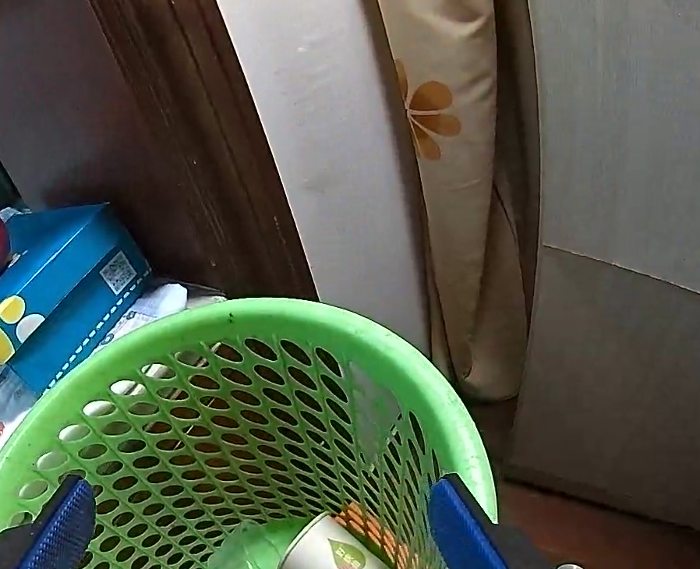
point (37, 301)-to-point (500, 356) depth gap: 54.5 cm.
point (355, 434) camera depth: 29.1 cm.
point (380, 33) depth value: 54.6 cm.
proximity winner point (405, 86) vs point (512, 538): Point (512, 538).
